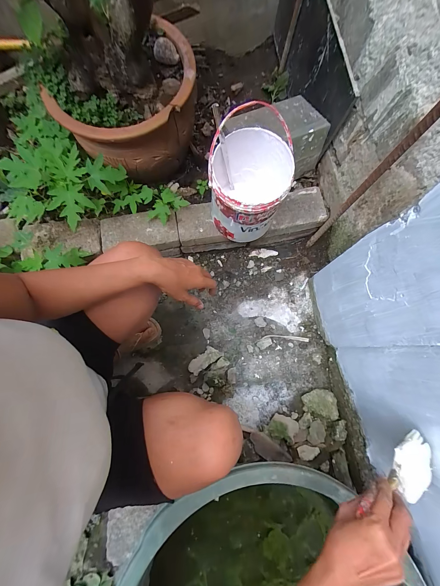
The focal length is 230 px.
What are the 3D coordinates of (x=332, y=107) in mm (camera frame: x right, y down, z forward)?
(296, -487, 613)

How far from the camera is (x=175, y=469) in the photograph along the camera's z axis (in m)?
0.332

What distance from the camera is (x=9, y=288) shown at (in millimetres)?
343

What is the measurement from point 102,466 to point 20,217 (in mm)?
696

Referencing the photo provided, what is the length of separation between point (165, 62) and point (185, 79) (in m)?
0.094

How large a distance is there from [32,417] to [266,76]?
3.827 ft

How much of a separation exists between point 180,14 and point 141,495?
107.8 centimetres

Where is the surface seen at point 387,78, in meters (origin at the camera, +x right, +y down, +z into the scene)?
(0.335, -0.430, 0.466)

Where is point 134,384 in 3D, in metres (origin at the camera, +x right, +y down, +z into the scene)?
(-0.251, 0.270, 0.688)

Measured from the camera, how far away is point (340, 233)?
0.654 meters

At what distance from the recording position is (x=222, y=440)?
12.93 inches

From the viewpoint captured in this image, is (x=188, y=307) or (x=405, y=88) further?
(x=188, y=307)

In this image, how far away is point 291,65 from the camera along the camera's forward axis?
78.1 centimetres

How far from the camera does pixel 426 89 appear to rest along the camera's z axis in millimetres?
418

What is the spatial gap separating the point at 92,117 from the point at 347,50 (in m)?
0.614

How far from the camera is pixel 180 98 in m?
0.526

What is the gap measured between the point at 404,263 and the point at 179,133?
0.591m

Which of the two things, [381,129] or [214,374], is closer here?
[381,129]

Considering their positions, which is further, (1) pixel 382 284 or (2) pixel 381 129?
(2) pixel 381 129

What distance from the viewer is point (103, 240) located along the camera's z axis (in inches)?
25.24

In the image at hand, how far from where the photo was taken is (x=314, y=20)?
635mm
